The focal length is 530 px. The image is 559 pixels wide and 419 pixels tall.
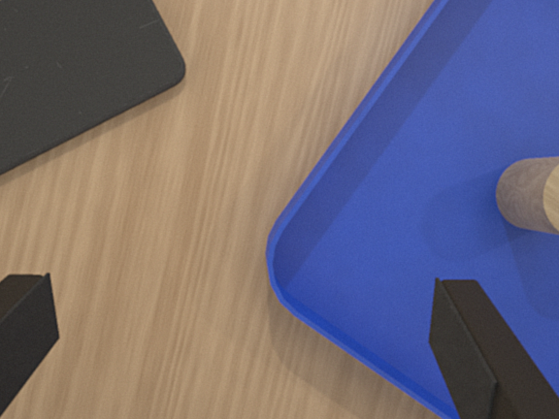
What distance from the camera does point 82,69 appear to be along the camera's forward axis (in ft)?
0.864

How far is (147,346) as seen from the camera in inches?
11.07

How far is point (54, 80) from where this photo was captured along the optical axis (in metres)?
0.263

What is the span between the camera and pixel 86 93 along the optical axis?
26.4 cm

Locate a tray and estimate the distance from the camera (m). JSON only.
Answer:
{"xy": [442, 165], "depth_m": 0.281}

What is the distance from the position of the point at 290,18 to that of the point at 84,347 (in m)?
0.200

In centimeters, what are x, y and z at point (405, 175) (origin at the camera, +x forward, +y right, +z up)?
(28.0, 6.6, 1.8)

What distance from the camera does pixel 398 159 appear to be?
27.9 cm

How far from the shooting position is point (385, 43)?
0.278 m

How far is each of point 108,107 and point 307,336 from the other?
155 millimetres

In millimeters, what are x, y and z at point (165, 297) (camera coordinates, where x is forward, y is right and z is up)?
(280, -59, -46)

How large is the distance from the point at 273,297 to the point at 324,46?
0.134m

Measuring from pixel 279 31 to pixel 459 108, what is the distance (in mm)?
102

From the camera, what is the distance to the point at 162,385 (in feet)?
0.928

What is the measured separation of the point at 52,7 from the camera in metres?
0.261

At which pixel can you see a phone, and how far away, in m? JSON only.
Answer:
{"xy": [51, 66], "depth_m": 0.263}
